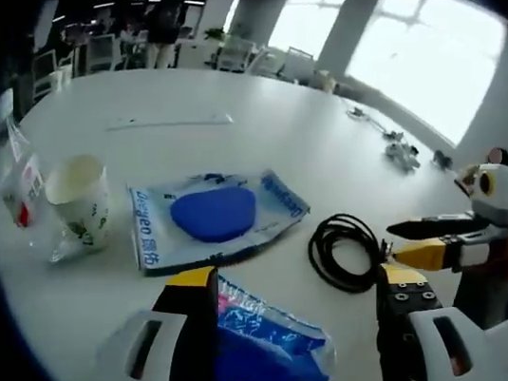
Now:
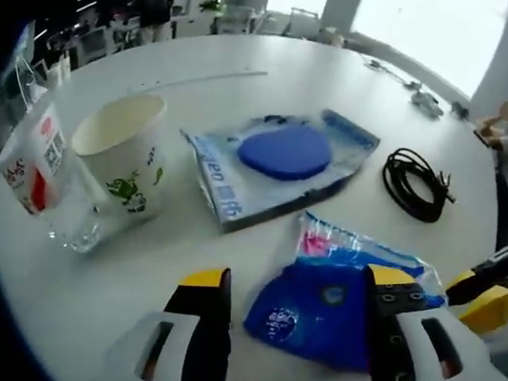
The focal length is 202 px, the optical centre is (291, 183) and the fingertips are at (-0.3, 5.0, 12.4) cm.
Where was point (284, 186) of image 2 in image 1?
[199, 246]
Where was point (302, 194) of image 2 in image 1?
[208, 257]
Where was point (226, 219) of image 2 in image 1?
[145, 266]
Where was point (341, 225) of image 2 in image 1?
[246, 289]
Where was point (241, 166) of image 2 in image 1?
[169, 223]
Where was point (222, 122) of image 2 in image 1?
[174, 174]
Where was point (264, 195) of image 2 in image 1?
[181, 251]
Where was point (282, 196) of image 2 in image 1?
[194, 255]
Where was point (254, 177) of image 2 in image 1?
[177, 234]
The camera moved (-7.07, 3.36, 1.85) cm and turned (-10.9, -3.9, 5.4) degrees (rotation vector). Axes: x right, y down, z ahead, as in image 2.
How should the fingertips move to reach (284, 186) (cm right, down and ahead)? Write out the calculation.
In image 1: (199, 246)
Lens distortion: too large to triangulate
Depth ≈ 18.3 cm
Right of the camera = (x − centre x) × depth ÷ focal length = (284 − 291) × 18.3 ÷ 202 = -0.6 cm
Down from the camera = (y − centre y) × depth ÷ focal length = (186 − 183) × 18.3 ÷ 202 = 0.3 cm
Offset = (right, down, depth) − fingertips = (-0.6, 0.3, 18.3) − (-0.3, 5.0, 12.4) = (-0.3, -4.7, 5.9) cm
Between the fingers? no
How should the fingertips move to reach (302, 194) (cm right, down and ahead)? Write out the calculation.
In image 1: (208, 257)
Lens distortion: too large to triangulate
Depth ≈ 17.3 cm
Right of the camera = (x − centre x) × depth ÷ focal length = (302 − 291) × 17.3 ÷ 202 = 0.9 cm
Down from the camera = (y − centre y) × depth ÷ focal length = (194 − 183) × 17.3 ÷ 202 = 0.9 cm
Offset = (right, down, depth) − fingertips = (0.9, 0.9, 17.3) − (-0.3, 5.0, 12.4) = (1.2, -4.1, 4.9) cm
Between the fingers? no
